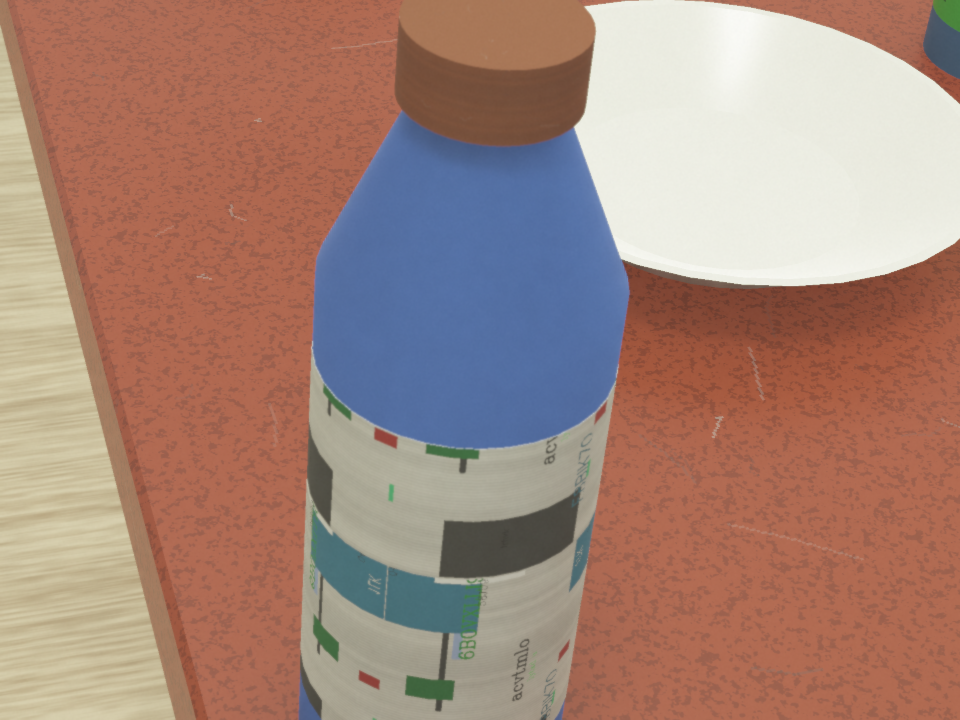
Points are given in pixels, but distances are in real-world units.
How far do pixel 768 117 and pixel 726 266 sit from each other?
0.080 metres

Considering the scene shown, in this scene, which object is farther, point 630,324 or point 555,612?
point 630,324

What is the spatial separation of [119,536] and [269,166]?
35.78 inches

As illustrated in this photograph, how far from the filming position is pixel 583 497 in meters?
0.338

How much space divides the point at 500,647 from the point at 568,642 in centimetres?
2.2

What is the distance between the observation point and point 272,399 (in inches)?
18.41

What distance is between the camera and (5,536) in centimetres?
140.6

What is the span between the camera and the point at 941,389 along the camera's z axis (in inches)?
19.37

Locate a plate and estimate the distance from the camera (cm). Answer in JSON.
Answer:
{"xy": [764, 148], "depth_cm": 56.9}

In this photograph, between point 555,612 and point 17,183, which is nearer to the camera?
point 555,612

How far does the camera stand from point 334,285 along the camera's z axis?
1.035 ft

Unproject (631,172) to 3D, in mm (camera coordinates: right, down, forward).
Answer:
(43, -53, 553)

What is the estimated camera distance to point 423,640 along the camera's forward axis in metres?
0.343

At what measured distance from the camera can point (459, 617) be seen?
13.35 inches

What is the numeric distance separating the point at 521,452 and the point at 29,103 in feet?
1.025

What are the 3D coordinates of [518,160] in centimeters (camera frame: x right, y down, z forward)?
(0.6, -3.0, 29.8)

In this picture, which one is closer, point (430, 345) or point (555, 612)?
point (430, 345)

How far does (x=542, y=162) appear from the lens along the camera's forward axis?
301 mm
